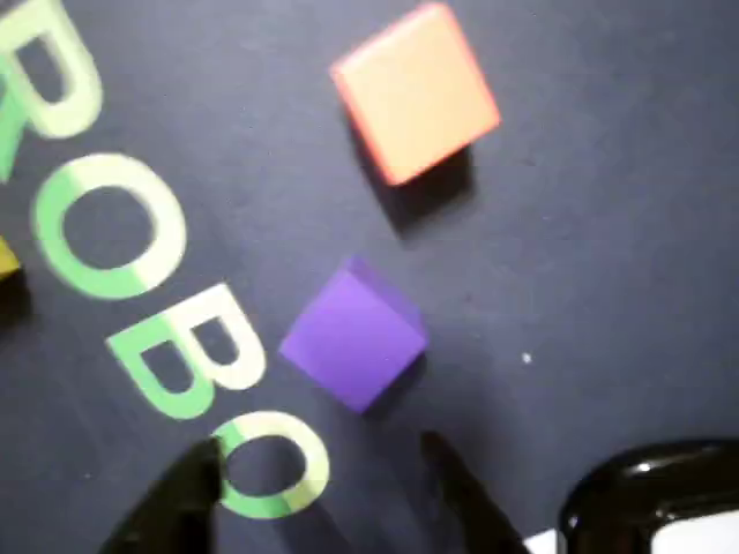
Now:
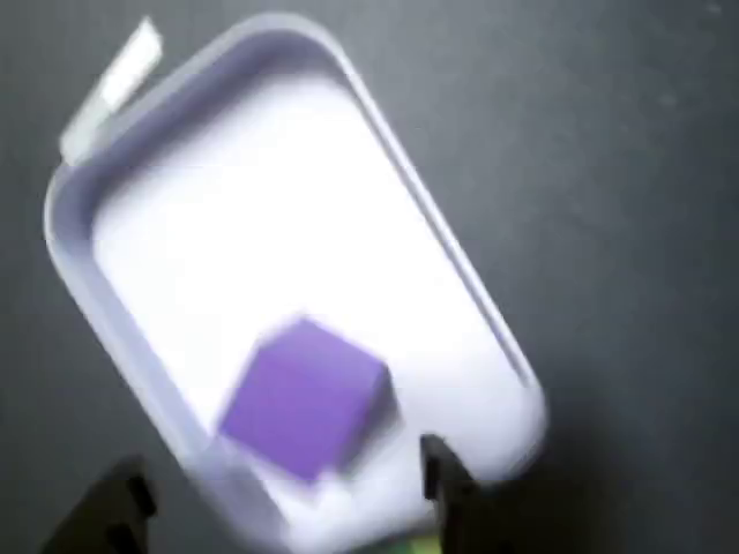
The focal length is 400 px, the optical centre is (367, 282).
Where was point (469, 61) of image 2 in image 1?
out of view
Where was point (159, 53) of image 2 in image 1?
out of view
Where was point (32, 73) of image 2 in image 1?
out of view
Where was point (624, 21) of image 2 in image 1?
out of view
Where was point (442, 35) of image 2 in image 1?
out of view
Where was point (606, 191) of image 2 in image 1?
out of view
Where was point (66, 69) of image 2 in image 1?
out of view
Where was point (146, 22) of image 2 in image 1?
out of view
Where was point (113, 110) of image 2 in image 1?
out of view
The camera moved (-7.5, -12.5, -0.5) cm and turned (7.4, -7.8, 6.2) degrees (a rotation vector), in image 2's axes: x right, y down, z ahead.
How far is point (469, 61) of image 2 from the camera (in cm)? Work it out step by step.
Match in image 1: out of view, so can't triangulate
Depth ≈ 9.8 cm
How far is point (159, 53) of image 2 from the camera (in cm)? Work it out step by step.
Match in image 1: out of view, so can't triangulate
Depth ≈ 11.7 cm
